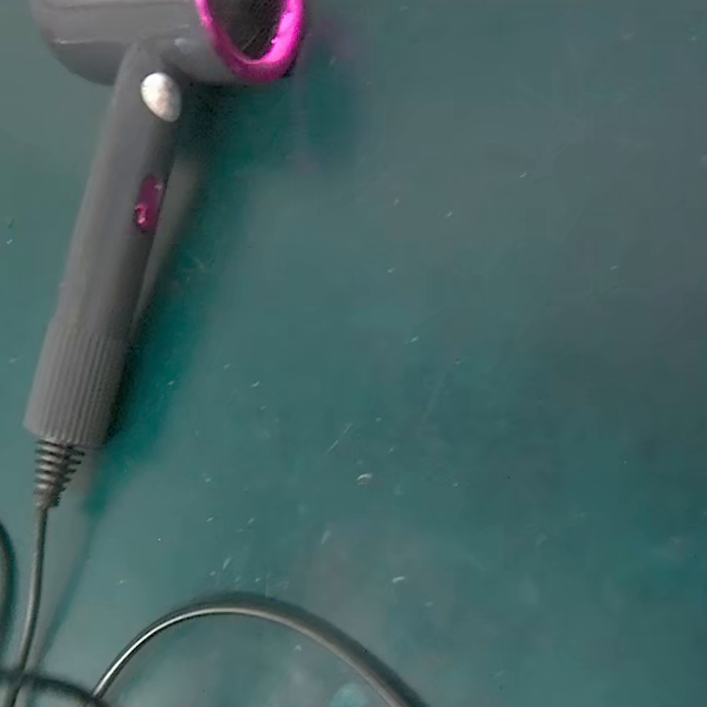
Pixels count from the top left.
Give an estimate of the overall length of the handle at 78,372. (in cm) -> 16.8 centimeters
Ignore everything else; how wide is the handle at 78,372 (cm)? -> 3.3 centimeters
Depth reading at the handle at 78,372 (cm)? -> 30.0 centimeters
